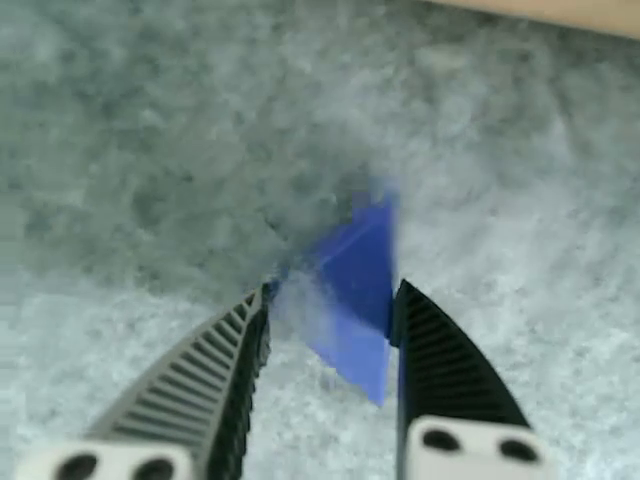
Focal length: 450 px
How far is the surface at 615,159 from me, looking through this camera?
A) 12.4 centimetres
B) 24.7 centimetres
A)

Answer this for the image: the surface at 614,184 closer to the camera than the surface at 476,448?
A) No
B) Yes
A)

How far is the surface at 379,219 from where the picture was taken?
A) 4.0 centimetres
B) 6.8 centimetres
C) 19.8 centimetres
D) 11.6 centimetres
D)

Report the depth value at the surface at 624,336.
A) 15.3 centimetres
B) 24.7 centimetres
A)

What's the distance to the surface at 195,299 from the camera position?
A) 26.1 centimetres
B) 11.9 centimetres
B)

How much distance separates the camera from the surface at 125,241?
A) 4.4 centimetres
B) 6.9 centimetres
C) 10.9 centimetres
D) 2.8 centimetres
C)

